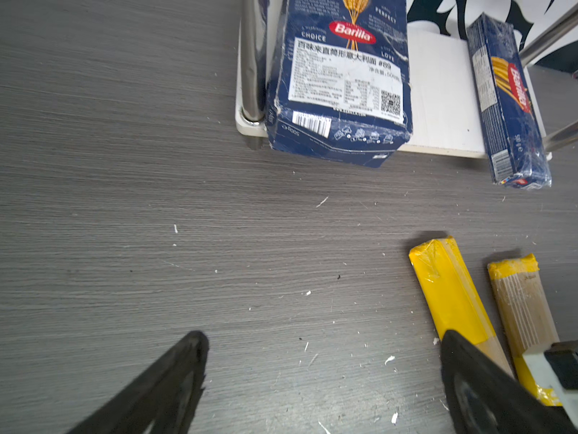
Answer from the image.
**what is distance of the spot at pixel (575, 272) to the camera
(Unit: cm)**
Around 38.4 cm.

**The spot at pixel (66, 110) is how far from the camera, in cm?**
It's 32.3 cm away.

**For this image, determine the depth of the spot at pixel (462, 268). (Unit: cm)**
It's roughly 29.6 cm from the lens.

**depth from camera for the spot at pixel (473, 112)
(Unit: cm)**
I'd estimate 34.5 cm.

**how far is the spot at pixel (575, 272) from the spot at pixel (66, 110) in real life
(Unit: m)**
That's roughly 0.820 m.

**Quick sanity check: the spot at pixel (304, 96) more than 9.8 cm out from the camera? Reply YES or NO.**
YES

